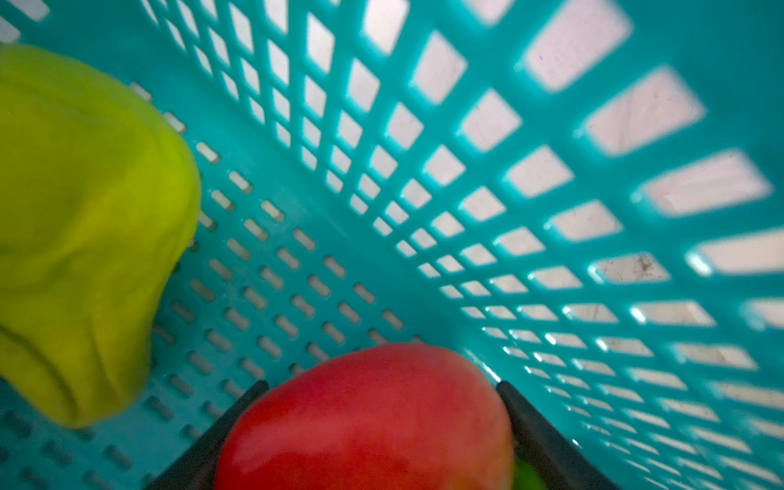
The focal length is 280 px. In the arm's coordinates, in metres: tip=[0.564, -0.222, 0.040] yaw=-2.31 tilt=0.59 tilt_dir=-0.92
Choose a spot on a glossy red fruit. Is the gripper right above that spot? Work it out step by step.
Glossy red fruit: at (364, 433)
Spot straight below the gripper: (382, 400)
Error right in the image ≈ -0.009 m
Error up in the image ≈ 0.008 m (measured parallel to the ground, though from here the point appears below the landing spot)
Image right, in the arm's axes = (cos(yaw), sin(yaw)) = (cos(-2.31), sin(-2.31)) = (-0.674, -0.739)
Image up, in the arm's axes = (-sin(yaw), cos(yaw)) = (0.739, -0.674)
Move = error right × image right + error up × image up = -0.009 × (-0.674, -0.739) + 0.008 × (0.739, -0.674) = (0.012, 0.001) m
Target = tip + move = (0.564, -0.222) + (0.012, 0.001) = (0.576, -0.221) m
Length of the move = √(0.012² + 0.001²) = 0.012 m
Lined up (within 0.02 m)? 0.012 < 0.02, so yes
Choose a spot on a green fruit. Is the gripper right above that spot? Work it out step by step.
Green fruit: at (85, 233)
Spot straight below the gripper: (382, 400)
Error right in the image ≈ -0.064 m
Error up in the image ≈ 0.048 m
Image right, in the arm's axes = (cos(yaw), sin(yaw)) = (cos(-2.31), sin(-2.31)) = (-0.674, -0.739)
Image up, in the arm's axes = (-sin(yaw), cos(yaw)) = (0.739, -0.674)
Move = error right × image right + error up × image up = -0.064 × (-0.674, -0.739) + 0.048 × (0.739, -0.674) = (0.079, 0.015) m
Target = tip + move = (0.564, -0.222) + (0.079, 0.015) = (0.643, -0.207) m
Length of the move = √(0.079² + 0.015²) = 0.080 m
Lined up (within 0.02 m)? 0.080 ≥ 0.02, so no
